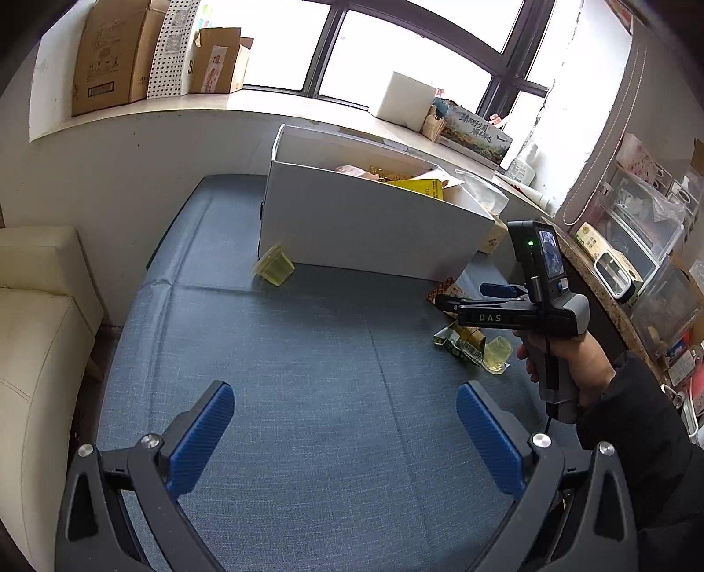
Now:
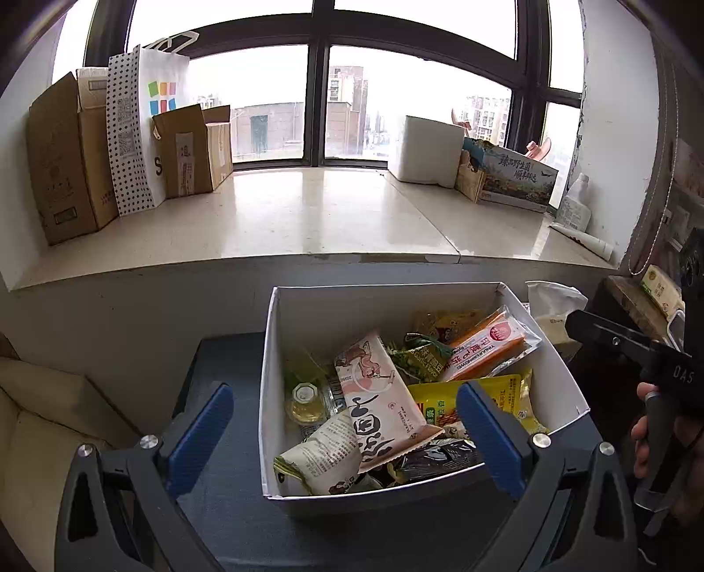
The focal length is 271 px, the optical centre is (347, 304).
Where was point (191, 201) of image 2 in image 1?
[210, 97]
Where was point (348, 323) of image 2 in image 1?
[324, 160]
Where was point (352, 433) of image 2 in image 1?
hidden
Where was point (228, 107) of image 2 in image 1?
[252, 39]
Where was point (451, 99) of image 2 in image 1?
[435, 71]
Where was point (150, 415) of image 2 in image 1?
[122, 274]
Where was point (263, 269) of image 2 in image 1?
[271, 124]
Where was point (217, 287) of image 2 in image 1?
[236, 131]
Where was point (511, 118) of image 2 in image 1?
[484, 98]
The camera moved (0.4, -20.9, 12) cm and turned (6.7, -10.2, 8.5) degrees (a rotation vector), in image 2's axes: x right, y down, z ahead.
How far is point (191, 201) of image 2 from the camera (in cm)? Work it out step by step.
Same point in image 1: (210, 97)
Lens distortion: too large to triangulate
Depth by eye ≈ 47.9 cm
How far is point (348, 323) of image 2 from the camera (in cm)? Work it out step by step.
Same point in image 1: (324, 160)
Lens distortion: too large to triangulate
Depth by eye ≈ 31.2 cm
